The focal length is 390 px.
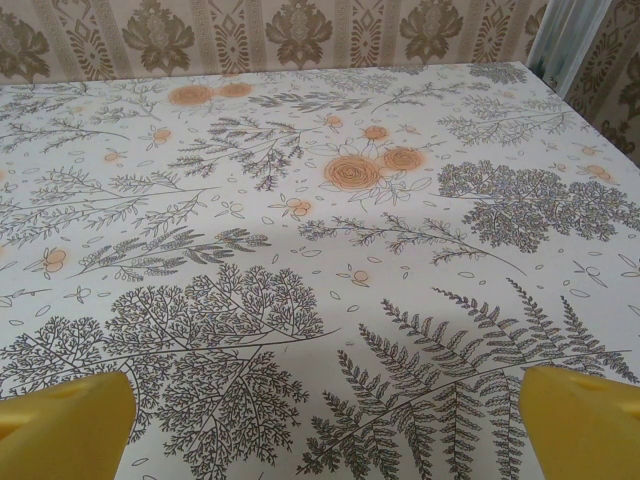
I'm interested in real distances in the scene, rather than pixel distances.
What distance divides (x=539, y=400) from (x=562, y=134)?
11.86 inches

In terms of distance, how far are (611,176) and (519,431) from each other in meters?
0.21

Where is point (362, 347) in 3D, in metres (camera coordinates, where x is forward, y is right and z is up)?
(0.187, 0.019, -0.052)

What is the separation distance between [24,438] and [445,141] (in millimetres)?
306

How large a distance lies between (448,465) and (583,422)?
9.7 cm

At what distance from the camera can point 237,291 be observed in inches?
8.22

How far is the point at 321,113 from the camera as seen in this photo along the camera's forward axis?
0.34 meters

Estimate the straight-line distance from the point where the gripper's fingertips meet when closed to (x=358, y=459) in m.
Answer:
0.08

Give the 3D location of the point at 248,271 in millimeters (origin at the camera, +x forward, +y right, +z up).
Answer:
(218, -41, -18)

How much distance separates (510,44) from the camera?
0.44 m

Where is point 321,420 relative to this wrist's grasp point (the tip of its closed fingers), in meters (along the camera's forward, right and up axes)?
(0.071, -0.002, -0.041)

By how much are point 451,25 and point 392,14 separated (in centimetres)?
6.8

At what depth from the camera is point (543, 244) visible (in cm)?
23.4

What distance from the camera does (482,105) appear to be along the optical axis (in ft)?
1.15

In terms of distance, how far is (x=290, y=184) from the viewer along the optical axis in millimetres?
271

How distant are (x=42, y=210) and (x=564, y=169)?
1.192 ft

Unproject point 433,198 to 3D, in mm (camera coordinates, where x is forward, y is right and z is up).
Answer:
(262, 74, 28)

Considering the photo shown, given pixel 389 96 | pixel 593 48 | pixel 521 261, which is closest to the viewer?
pixel 521 261

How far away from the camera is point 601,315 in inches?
7.88

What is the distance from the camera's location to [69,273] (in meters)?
0.22

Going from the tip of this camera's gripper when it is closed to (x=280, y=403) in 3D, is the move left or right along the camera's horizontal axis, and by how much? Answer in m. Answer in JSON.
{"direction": "left", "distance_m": 0.020}

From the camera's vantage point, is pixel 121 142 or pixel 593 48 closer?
pixel 121 142

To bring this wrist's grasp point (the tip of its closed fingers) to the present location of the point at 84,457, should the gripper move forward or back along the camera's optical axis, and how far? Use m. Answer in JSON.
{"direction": "back", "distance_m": 0.017}

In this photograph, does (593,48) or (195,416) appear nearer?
(195,416)

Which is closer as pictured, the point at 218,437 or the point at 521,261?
the point at 218,437

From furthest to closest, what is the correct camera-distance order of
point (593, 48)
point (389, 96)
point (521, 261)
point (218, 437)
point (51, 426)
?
point (593, 48), point (389, 96), point (521, 261), point (218, 437), point (51, 426)

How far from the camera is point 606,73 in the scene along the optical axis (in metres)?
0.39
